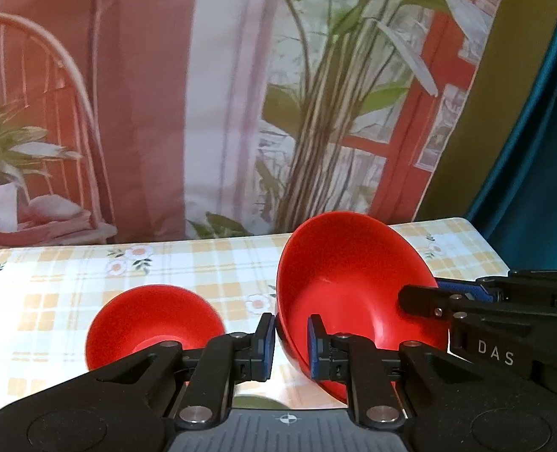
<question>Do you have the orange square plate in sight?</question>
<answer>Nope.</answer>
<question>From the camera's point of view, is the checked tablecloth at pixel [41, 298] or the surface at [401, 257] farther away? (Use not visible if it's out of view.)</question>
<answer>The checked tablecloth at pixel [41, 298].</answer>
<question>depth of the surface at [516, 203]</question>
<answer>49.5 cm.</answer>
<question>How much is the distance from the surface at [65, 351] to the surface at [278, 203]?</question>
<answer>32.4 cm.</answer>
